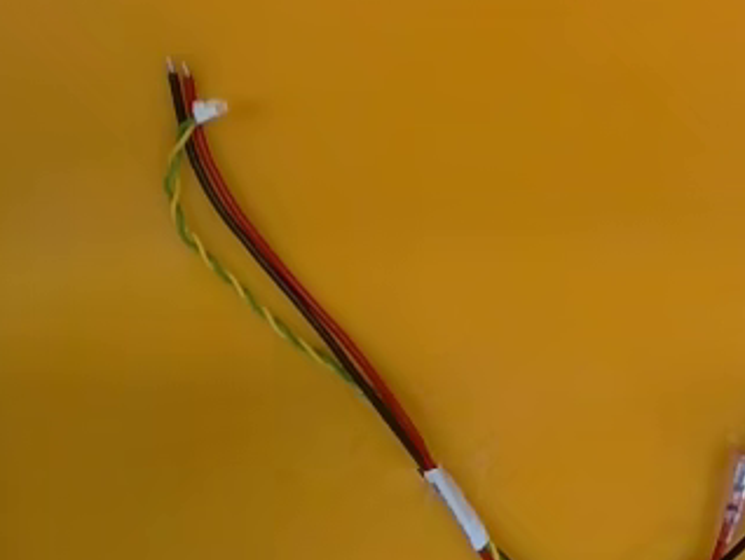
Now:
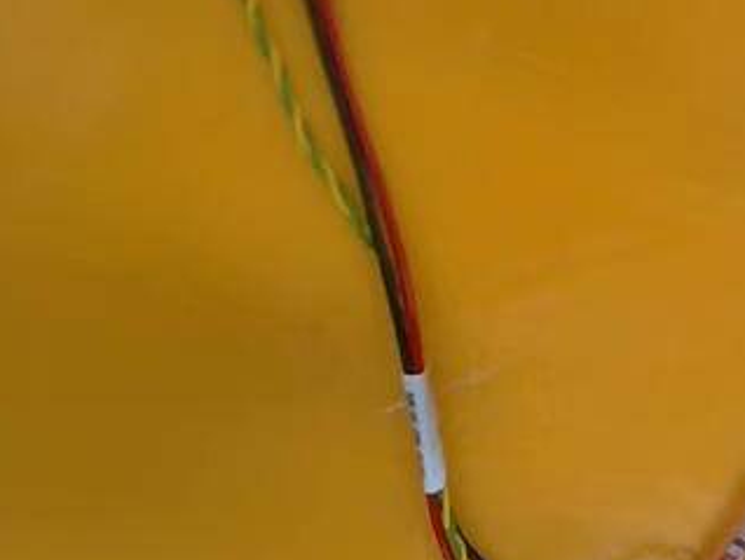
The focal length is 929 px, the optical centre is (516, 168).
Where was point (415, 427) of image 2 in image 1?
[448, 506]
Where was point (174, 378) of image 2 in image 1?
[261, 528]
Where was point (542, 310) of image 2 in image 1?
[504, 389]
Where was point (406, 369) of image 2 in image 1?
[422, 467]
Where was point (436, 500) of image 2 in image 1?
[486, 552]
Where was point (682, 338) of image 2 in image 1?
[619, 372]
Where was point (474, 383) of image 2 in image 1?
[478, 457]
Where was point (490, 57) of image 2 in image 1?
[387, 226]
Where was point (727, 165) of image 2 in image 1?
[596, 237]
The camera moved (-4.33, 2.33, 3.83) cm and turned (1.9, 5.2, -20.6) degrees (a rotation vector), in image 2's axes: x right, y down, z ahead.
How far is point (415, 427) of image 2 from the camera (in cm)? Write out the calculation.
In image 1: (448, 506)
Lens distortion: small
Corrected for the turn = (448, 506) rotated by (-1.9, -5.2, 20.6) degrees = (239, 484)
Shift in x = 239 - 415 = -176 px
Pixels from centre = 239 - 516 = -277 px
Depth = (focal length · move right - pixels from centre · move ahead) / shift = (929 · (-4.33) - (-277) · 3.83) / (-176) = (-4022.57 - (-1060.91)) / (-176) = -2961.66 / (-176) = 16.8 cm
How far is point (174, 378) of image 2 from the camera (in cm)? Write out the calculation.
In image 1: (261, 528)
Lens distortion: small
Corrected for the turn = (261, 528) rotated by (-1.9, -5.2, 20.6) degrees = (43, 443)
Shift in x = 43 - 174 = -131 px
Pixels from centre = 43 - 516 = -473 px
Depth = (focal length · move right - pixels from centre · move ahead) / shift = (929 · (-4.33) - (-473) · 3.83) / (-131) = (-4022.57 - (-1811.59)) / (-131) = -2210.98 / (-131) = 16.9 cm
